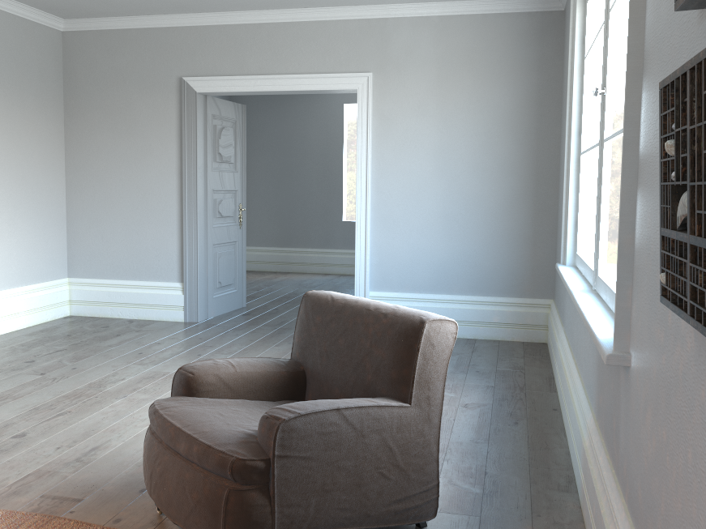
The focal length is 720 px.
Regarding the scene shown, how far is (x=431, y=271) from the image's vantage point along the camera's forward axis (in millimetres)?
6066

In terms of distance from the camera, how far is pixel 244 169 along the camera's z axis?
729cm

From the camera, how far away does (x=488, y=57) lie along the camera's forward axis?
579 centimetres

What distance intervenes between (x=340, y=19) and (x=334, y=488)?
4.63 meters

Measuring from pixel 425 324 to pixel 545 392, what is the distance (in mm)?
2241

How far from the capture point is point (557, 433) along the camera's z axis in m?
3.69

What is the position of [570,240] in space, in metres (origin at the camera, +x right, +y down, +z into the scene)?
(1.34, -0.15, 4.43)

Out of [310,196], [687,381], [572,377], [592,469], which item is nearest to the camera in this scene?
[687,381]

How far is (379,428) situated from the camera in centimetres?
239

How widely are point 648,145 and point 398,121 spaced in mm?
4247

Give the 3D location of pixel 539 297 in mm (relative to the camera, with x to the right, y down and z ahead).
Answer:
(1525, 271, 5894)

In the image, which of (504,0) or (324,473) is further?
(504,0)

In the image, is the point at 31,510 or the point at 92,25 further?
the point at 92,25

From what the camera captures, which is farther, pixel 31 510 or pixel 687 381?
pixel 31 510

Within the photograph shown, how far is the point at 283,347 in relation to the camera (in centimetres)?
557

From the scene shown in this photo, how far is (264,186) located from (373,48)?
15.9ft

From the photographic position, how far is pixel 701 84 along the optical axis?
106 centimetres

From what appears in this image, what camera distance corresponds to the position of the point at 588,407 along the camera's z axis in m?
2.99

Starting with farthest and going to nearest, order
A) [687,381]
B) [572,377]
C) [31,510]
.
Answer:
[572,377]
[31,510]
[687,381]

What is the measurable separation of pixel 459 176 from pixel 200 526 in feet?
13.9

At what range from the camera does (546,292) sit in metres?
5.88

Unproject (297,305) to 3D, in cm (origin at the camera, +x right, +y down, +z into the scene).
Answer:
(-59, 43, 755)

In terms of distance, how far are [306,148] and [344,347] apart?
7.86 metres
